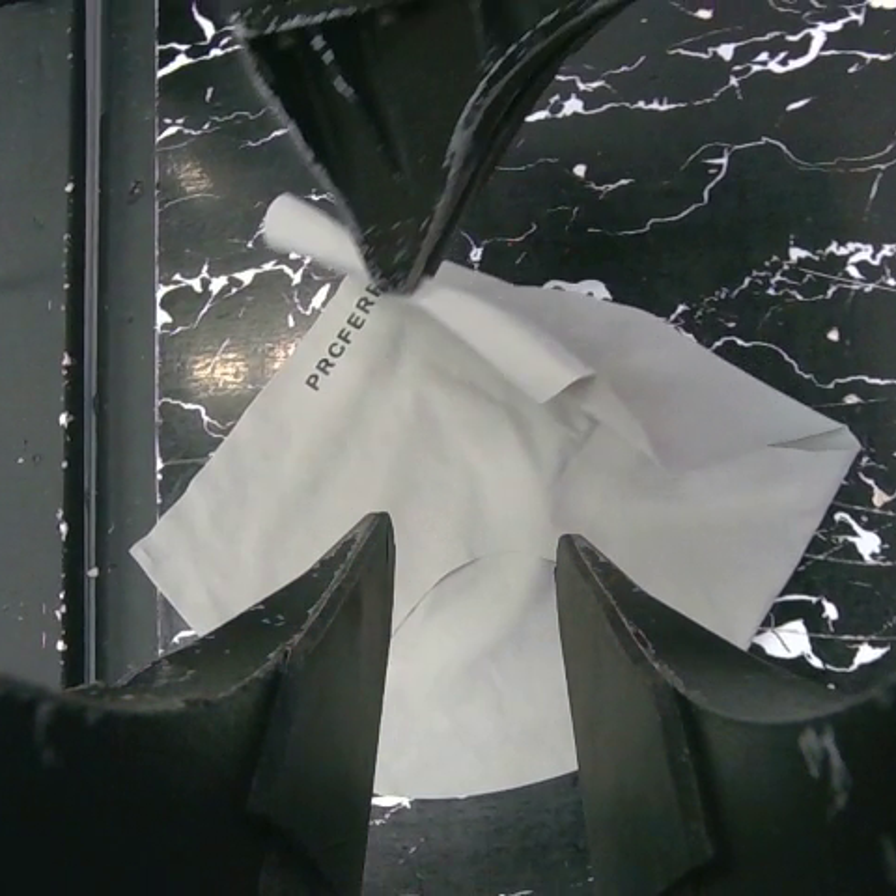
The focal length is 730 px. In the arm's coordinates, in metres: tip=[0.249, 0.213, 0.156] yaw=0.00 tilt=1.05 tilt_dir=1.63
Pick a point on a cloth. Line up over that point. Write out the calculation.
Cloth: at (482, 409)
Spot straight below the gripper: (508, 570)
Offset right in the image ≈ -0.010 m
Offset up in the image ≈ 0.065 m
Image right, in the arm's axes = (cos(yaw), sin(yaw)) = (cos(0.00), sin(0.00)) = (1.000, 0.000)
Image up, in the arm's axes = (-sin(yaw), cos(yaw)) = (0.000, 1.000)
Move = offset right × image right + offset up × image up = -0.010 × (1.000, 0.000) + 0.065 × (0.000, 1.000) = (-0.010, 0.065) m
New position = tip + move = (0.249, 0.213) + (-0.010, 0.065) = (0.239, 0.278) m
Length of the move = √((-0.010)² + 0.065²) = 0.066 m
Lined up already (within 0.02 m)? 0.066 ≥ 0.02, so no
